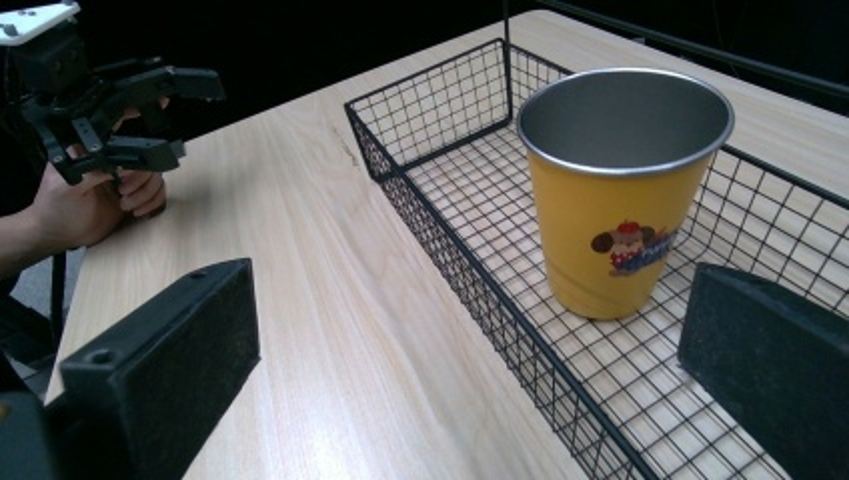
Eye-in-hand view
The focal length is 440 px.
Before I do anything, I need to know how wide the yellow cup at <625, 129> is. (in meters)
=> Probably around 0.077 m.
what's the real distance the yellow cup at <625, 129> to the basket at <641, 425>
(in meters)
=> Roughly 0.147 m.
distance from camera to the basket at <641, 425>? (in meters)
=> Looks like 0.203 m.
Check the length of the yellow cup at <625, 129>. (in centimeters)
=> About 11.6 cm.
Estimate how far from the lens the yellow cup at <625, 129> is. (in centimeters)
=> 22.6 cm from the camera.
